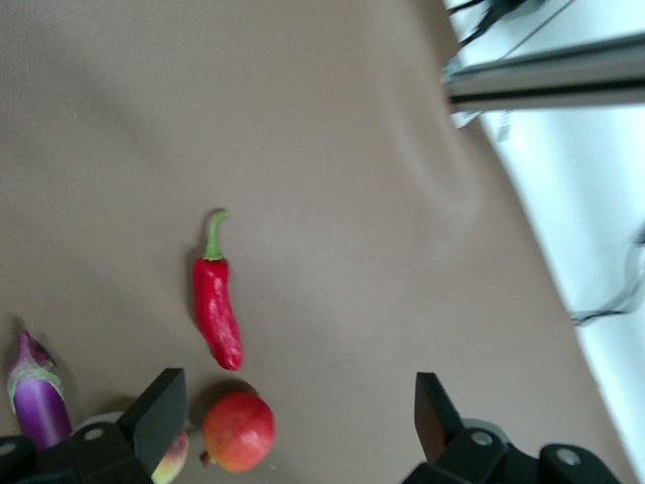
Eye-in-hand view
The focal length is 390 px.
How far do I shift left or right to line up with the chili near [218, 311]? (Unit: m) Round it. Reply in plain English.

My estimate is 0.10 metres left.

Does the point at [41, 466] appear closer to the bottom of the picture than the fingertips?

Yes.

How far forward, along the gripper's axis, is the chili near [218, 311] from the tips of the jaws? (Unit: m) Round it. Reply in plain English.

About 0.22 metres along the axis.

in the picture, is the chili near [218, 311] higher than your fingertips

Yes.

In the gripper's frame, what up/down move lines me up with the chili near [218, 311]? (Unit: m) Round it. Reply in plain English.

The gripper should go 0.02 metres down.

